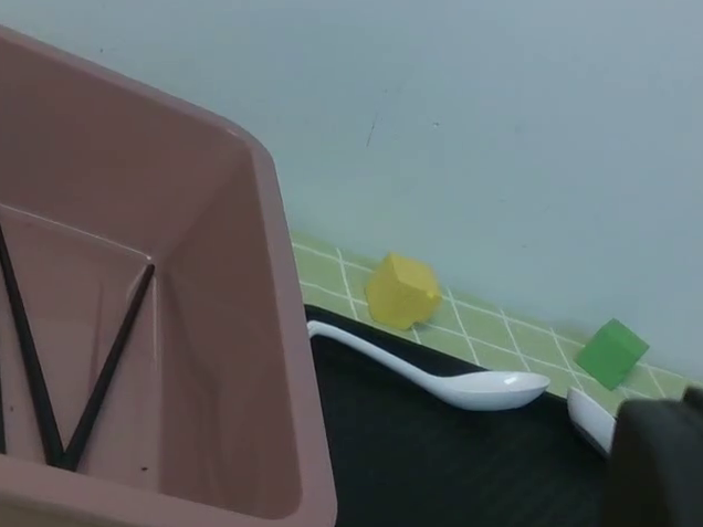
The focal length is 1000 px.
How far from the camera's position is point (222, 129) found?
0.531 metres

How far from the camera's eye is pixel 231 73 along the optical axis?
0.608m

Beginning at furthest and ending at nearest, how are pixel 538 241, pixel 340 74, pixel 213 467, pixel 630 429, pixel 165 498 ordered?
pixel 538 241, pixel 340 74, pixel 213 467, pixel 165 498, pixel 630 429

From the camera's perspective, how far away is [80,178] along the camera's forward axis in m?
0.532

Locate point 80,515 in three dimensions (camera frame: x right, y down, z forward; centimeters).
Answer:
(-8.0, 7.5, 29.5)

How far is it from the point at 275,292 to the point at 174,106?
0.139 m

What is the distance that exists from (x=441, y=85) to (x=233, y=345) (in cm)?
26.4

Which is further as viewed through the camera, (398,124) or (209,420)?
(398,124)

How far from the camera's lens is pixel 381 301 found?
65.4cm

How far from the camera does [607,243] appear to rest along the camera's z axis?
29.21 inches

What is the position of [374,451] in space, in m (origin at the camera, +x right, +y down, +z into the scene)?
(0.012, 0.100, 0.536)

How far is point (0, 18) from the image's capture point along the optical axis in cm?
56.2

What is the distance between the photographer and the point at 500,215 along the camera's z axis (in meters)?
0.711

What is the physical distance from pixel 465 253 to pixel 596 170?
0.107m

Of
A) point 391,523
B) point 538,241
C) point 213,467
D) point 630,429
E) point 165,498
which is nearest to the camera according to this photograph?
point 630,429

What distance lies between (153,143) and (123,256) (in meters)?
0.072

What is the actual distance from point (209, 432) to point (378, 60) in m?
0.283

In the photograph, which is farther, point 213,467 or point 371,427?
point 371,427

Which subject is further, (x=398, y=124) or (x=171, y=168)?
(x=398, y=124)

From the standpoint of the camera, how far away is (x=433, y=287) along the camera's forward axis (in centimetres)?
65.7

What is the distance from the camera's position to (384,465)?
52.9 cm

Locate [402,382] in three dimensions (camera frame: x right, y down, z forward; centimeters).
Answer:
(3.0, 7.1, 60.2)

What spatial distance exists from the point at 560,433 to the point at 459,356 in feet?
0.263
